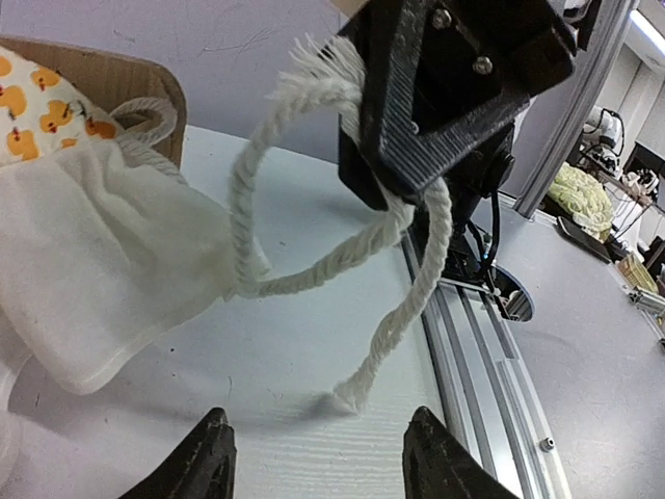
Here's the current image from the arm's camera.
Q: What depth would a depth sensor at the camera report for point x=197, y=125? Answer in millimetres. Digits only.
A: 514
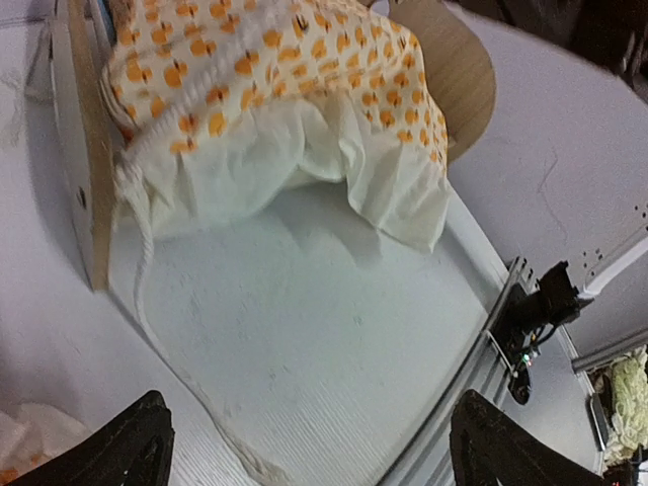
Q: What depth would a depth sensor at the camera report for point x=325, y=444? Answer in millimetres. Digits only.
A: 268
